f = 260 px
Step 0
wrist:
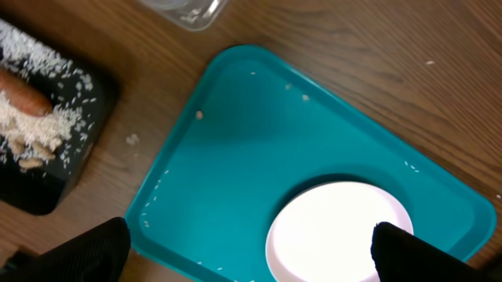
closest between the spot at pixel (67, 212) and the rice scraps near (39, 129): The rice scraps near (39, 129).
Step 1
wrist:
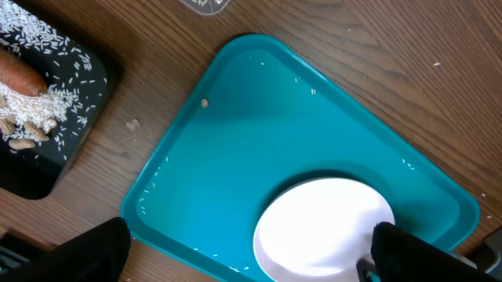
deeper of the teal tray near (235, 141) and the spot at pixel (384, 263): The teal tray near (235, 141).
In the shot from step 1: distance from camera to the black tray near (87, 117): 283 millimeters.
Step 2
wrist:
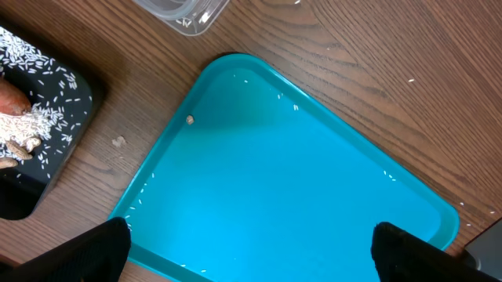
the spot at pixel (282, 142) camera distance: 308 millimeters.
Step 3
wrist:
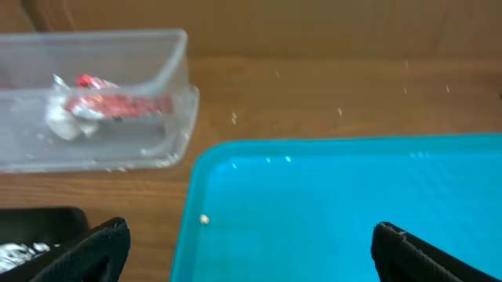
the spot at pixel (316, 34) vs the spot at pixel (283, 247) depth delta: 311 millimeters.
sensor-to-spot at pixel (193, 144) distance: 337 millimeters.
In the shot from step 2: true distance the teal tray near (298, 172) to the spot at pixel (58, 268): 282 millimeters.
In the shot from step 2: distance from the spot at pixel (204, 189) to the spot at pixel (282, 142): 113 millimeters.
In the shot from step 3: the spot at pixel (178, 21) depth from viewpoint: 539 millimeters.
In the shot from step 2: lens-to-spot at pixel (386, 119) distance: 313 millimeters.
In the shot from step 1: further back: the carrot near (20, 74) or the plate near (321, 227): The plate.
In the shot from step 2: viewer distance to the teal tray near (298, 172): 323 millimeters.
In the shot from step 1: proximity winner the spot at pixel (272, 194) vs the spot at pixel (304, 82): The spot at pixel (304, 82).
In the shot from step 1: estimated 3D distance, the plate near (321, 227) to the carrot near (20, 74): 388 millimeters.
